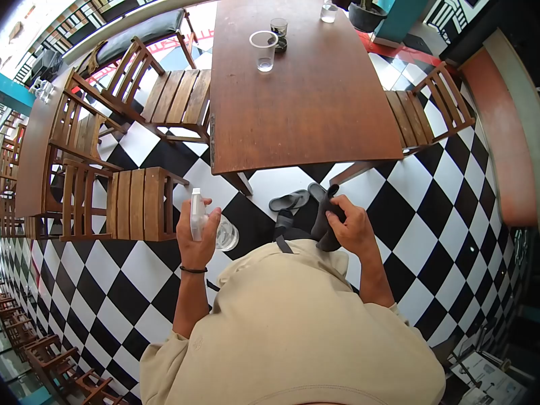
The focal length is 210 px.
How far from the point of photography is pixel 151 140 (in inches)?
59.42

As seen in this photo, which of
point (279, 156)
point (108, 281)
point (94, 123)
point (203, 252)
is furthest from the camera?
point (108, 281)

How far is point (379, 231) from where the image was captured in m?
1.482

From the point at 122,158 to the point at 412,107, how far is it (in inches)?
91.80

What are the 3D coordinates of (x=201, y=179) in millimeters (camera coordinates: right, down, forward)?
(-484, -160, 1418)

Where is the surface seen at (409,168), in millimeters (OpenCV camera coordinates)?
(1161, -280, 1427)

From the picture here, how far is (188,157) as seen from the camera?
5.036ft

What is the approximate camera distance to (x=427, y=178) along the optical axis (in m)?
1.446

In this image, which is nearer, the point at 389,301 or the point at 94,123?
the point at 389,301

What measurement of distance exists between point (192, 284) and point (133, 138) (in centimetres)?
172.3

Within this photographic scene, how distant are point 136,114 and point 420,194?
7.186ft

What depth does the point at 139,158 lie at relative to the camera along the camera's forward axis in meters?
1.494

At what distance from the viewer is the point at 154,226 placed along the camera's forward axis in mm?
968

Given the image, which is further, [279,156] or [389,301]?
[279,156]

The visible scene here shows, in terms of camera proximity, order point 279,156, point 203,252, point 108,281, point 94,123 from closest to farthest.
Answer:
1. point 203,252
2. point 279,156
3. point 94,123
4. point 108,281

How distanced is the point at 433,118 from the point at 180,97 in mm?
2154

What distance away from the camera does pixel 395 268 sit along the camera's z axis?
1.426 meters

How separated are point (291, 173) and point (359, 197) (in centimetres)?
55.0

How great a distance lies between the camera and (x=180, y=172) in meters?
1.503

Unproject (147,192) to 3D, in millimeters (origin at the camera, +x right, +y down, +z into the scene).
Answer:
(-663, -54, 991)

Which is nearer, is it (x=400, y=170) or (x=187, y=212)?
(x=187, y=212)

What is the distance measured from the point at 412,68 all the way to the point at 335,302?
2834 mm

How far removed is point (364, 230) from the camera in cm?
35.2
